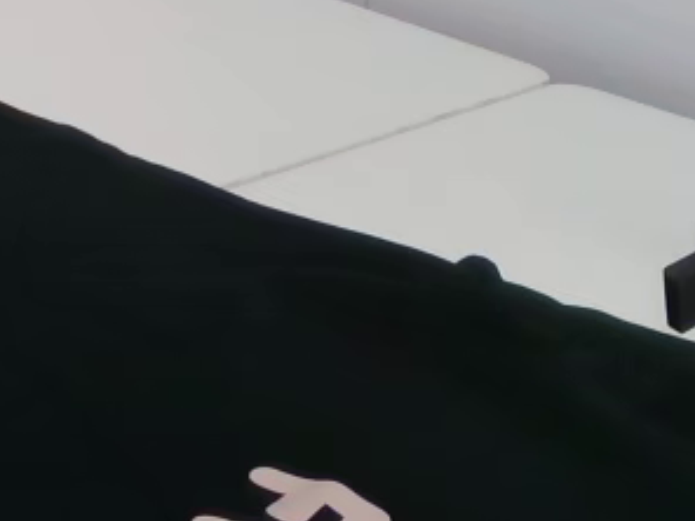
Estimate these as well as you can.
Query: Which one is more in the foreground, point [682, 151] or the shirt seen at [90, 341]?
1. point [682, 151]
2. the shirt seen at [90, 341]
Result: 2. the shirt seen at [90, 341]
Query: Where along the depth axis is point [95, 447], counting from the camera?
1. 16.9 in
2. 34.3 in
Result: 1. 16.9 in
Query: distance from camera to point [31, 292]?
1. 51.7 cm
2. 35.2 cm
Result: 1. 51.7 cm
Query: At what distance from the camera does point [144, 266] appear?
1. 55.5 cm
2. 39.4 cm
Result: 1. 55.5 cm
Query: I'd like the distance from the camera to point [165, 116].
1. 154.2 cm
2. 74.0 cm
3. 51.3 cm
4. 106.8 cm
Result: 2. 74.0 cm
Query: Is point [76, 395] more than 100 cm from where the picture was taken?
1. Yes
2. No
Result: 2. No
